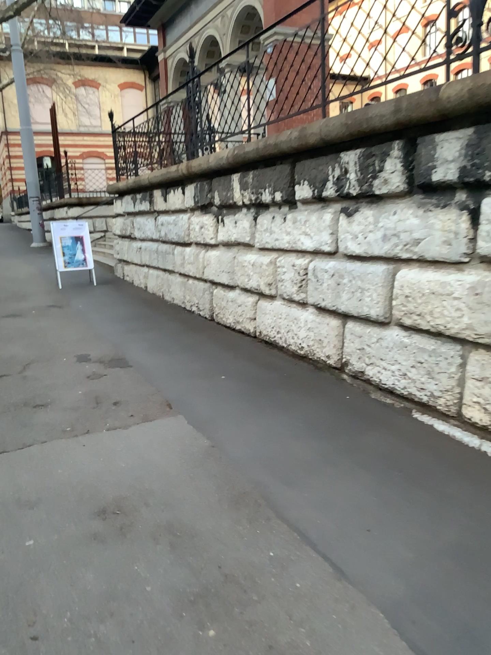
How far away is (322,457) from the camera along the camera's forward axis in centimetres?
309

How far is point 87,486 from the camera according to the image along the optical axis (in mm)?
2855

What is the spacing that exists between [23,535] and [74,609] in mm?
593

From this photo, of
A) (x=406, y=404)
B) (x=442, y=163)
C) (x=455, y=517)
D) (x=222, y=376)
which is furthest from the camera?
(x=222, y=376)

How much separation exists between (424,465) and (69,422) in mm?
2296

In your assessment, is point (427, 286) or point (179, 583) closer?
point (179, 583)

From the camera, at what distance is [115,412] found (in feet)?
12.7

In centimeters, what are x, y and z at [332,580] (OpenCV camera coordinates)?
(34, 100, 211)

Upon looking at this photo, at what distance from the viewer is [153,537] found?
2410 mm

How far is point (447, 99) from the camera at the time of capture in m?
3.09

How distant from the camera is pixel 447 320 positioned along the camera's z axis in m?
3.30

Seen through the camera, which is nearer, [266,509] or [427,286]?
[266,509]

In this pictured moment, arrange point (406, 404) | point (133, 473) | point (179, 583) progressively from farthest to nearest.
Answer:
point (406, 404) > point (133, 473) > point (179, 583)

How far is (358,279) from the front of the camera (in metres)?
4.08

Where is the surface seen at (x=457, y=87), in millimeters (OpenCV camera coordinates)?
(1170, -1279, 3006)

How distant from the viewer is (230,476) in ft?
9.61

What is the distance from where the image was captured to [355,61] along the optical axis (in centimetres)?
404

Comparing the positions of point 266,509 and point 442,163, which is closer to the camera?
point 266,509

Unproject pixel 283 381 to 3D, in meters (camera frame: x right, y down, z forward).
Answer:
(0.32, 0.49, 4.38)

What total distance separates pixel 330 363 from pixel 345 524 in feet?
6.93

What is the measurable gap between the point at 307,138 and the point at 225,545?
331 cm

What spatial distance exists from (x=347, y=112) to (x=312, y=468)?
8.33ft

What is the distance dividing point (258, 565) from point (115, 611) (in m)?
0.57
